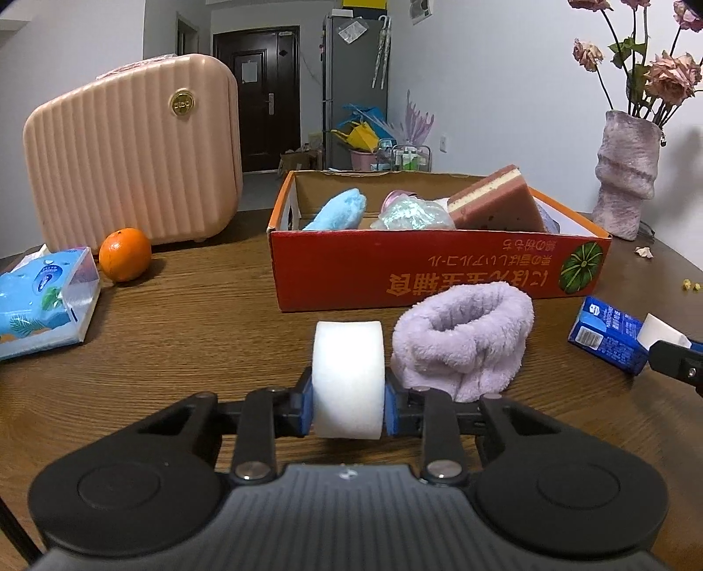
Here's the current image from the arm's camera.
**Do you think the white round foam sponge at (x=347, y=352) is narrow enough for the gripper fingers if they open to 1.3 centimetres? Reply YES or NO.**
NO

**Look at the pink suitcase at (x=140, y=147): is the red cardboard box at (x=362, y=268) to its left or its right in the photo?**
right

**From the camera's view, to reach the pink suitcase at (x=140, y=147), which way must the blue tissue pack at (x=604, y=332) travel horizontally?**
left

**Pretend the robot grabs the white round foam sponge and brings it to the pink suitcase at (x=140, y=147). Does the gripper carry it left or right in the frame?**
left

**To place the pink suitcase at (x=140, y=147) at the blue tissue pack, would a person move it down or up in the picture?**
down

